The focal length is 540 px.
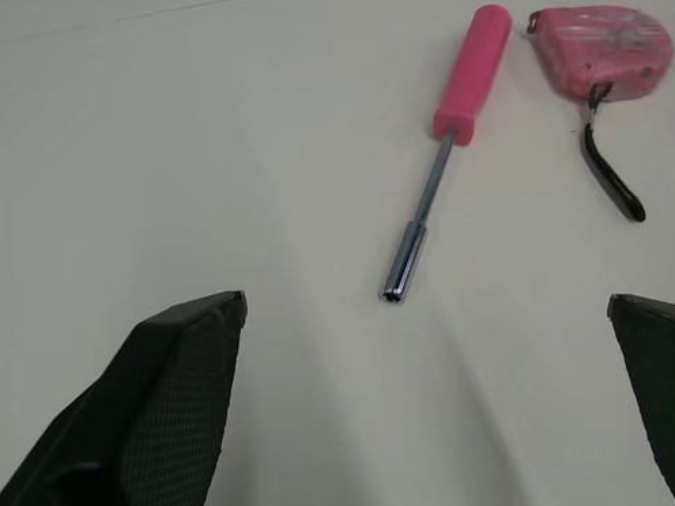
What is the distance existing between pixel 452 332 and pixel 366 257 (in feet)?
0.135

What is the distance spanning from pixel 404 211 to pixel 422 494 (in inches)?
3.95

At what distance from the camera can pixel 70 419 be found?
63 mm

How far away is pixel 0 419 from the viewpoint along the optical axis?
17.1cm

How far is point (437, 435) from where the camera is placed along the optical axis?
15.5cm

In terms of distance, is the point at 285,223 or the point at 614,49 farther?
the point at 614,49

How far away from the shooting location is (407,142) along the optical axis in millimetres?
226

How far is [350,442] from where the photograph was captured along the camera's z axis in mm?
156

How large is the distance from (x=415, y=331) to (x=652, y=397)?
0.311ft

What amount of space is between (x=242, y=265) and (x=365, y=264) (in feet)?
0.144

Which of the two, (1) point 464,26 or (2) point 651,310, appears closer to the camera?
(2) point 651,310

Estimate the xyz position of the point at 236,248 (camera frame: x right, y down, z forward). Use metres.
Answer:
(-0.036, -0.002, 0.201)

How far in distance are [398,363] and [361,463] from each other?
0.107 ft

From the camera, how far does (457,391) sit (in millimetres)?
162

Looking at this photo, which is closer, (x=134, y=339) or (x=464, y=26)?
(x=134, y=339)

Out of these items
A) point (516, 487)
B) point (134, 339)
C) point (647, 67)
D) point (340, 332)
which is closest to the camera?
point (134, 339)

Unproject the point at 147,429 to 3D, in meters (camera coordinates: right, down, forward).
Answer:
(-0.022, 0.021, 0.064)

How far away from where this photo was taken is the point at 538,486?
5.66 inches

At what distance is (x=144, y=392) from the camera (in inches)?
2.55

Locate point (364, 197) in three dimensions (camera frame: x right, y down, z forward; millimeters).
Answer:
(11, -21, 210)

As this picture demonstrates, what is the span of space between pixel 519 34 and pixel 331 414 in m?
0.216

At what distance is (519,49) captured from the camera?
262 millimetres

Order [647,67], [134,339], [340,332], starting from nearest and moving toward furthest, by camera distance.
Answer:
[134,339] → [340,332] → [647,67]
